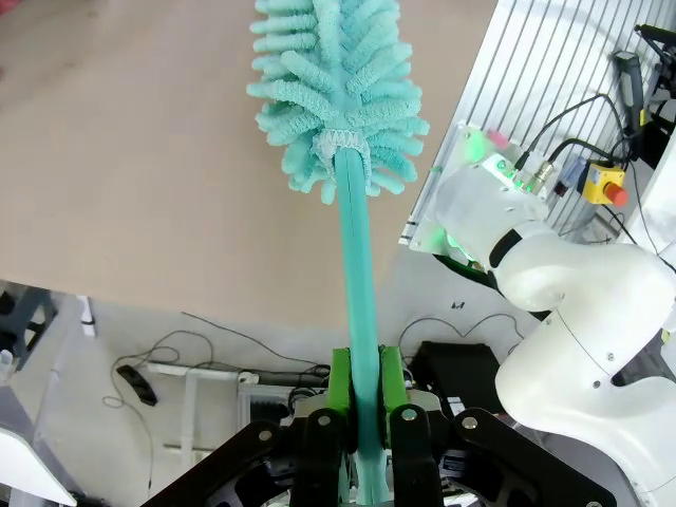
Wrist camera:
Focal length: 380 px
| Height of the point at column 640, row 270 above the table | 22 cm. |
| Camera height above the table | 40 cm. |
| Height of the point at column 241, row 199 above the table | 0 cm. |
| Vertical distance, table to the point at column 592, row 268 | 17 cm. |
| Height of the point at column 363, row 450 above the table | 34 cm. |
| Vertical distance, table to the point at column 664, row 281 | 24 cm. |
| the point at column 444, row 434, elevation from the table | 36 cm. |
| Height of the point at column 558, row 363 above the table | 23 cm. |
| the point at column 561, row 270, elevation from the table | 14 cm. |
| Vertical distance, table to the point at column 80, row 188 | 0 cm. |
